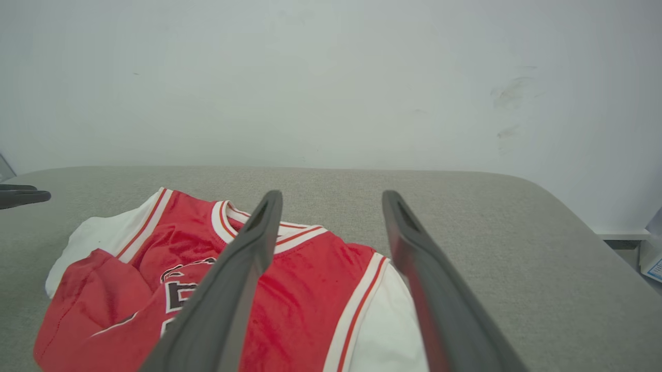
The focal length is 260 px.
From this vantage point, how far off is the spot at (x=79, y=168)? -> 20.5 in
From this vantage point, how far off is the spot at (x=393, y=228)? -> 3.6 in
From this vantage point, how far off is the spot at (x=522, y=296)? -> 9.5 in
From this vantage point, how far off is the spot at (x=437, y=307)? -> 2.5 in
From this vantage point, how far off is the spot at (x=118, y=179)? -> 18.2 in
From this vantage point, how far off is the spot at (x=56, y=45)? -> 21.3 in
